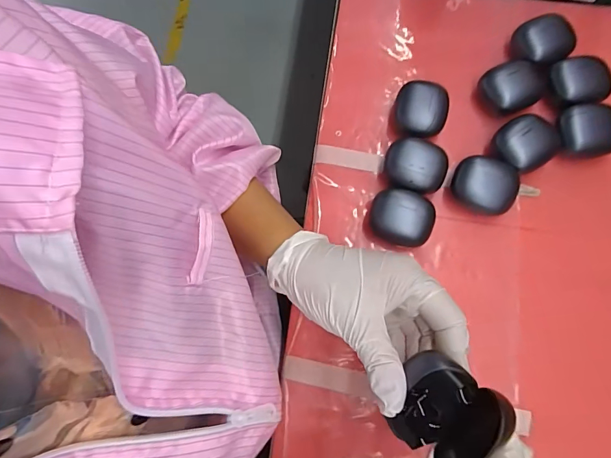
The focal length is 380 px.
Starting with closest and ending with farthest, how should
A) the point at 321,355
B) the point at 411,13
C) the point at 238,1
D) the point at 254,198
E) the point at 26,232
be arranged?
the point at 26,232
the point at 254,198
the point at 321,355
the point at 411,13
the point at 238,1

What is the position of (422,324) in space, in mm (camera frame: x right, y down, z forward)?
(75, 61, 240)

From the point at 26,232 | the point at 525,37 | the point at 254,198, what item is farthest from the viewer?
the point at 525,37

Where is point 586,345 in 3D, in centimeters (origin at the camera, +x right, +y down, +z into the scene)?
(24.6, 10.2, 32.9)

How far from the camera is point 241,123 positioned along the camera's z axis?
0.997ft

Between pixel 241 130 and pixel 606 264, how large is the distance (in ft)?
1.139

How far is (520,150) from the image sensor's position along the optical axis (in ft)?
1.134

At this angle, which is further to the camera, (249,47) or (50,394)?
(249,47)

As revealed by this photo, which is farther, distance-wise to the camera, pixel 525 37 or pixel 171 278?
pixel 525 37

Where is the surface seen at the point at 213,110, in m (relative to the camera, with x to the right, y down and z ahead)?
(-0.073, -0.094, 0.297)

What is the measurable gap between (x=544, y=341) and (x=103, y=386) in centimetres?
34.6

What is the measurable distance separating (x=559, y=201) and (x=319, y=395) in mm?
286

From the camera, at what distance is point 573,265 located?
0.346 metres

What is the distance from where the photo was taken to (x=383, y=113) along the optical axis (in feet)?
1.242

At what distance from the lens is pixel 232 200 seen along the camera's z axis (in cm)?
27.9

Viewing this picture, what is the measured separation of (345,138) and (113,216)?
0.859 feet

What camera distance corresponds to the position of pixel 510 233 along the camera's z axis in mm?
355

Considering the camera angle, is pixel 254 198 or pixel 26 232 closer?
pixel 26 232

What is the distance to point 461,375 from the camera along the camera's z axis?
20.0 cm

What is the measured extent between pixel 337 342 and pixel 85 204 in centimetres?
24.3

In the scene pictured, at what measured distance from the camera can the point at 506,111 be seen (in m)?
0.366

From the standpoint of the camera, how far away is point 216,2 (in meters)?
1.823

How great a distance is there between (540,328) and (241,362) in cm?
26.7
